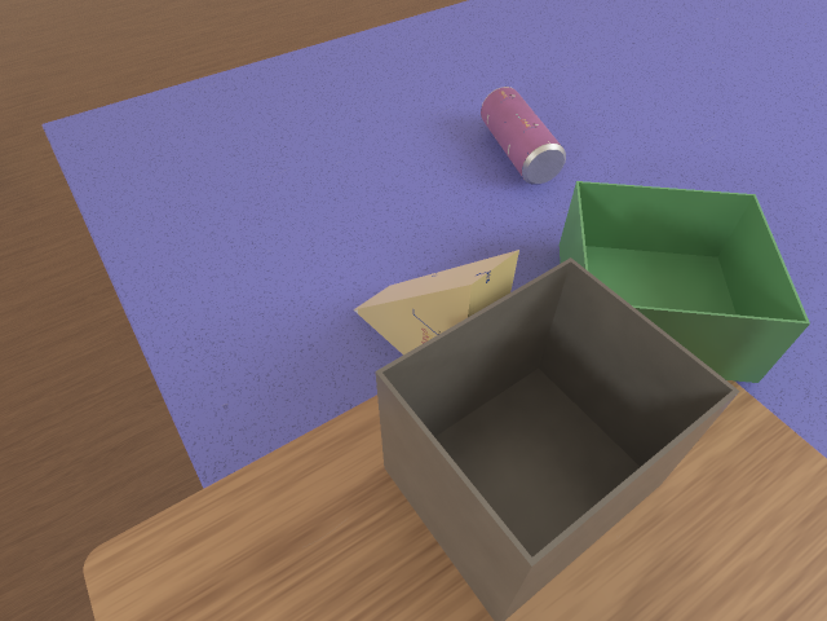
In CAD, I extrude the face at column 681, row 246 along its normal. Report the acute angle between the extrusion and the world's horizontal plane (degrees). about 1°
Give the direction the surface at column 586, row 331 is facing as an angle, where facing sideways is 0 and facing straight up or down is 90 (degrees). about 0°
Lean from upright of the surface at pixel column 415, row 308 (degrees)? about 0°
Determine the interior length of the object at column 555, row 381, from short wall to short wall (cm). about 15 cm
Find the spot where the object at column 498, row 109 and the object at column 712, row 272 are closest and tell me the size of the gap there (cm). about 9 cm
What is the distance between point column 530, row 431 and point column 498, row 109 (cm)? about 40 cm
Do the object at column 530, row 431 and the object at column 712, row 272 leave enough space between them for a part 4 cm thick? no
